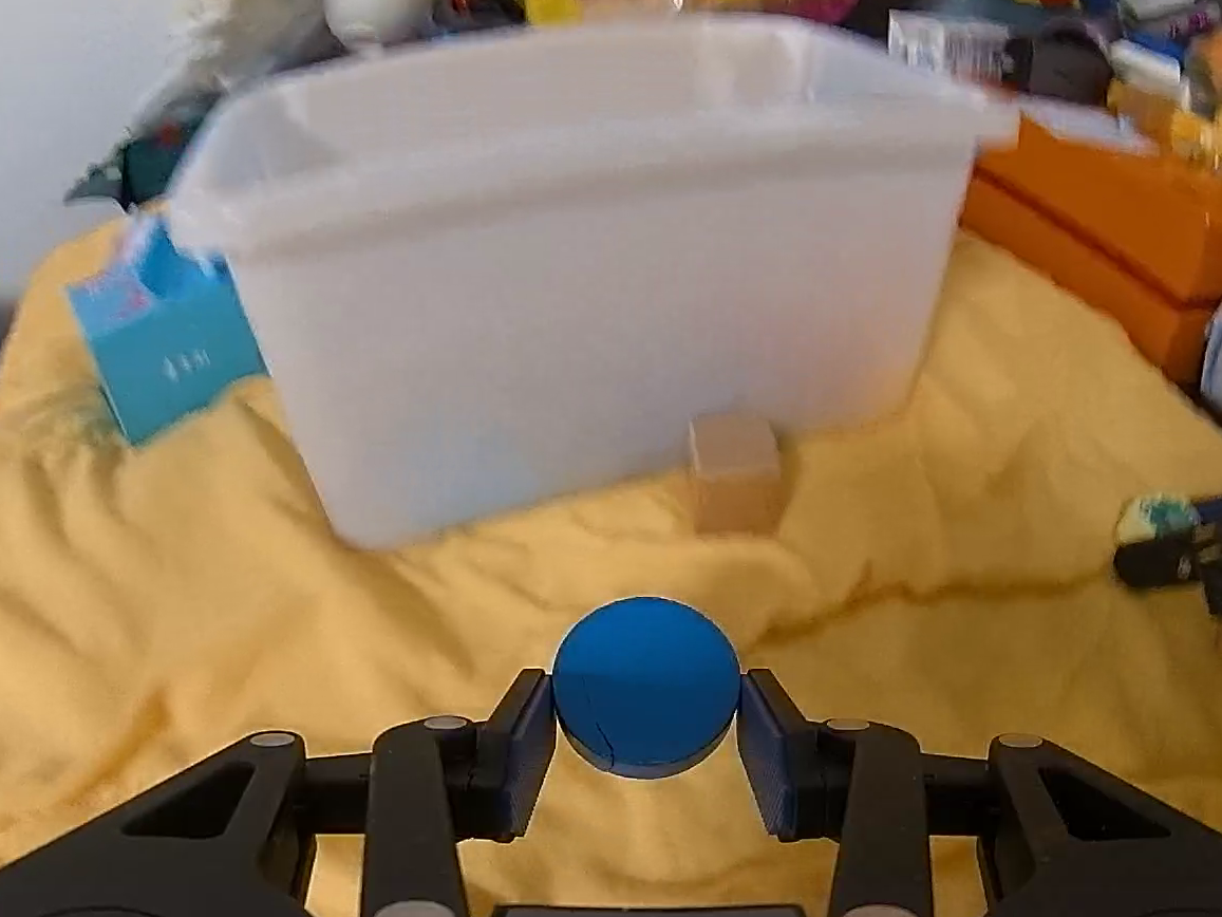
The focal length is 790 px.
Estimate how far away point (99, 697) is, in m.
0.206
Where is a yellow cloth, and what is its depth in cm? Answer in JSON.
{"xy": [116, 691], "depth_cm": 21.0}
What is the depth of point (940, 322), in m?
0.358
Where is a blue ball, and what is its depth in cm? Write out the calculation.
Pixel: (646, 686)
Opposite edges: (637, 598), (656, 778)
Apparent size = √((656 - 637)² + (778 - 598)²) = 181 px
True size ≈ 3.5 cm
Depth = focal length × true size / apparent size = 790 × 3.5 / 181 = 15.3 cm
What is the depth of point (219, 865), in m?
0.063
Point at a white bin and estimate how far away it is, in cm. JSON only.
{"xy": [581, 247], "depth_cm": 20.8}
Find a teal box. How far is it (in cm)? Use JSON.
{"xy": [158, 342], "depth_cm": 30.2}
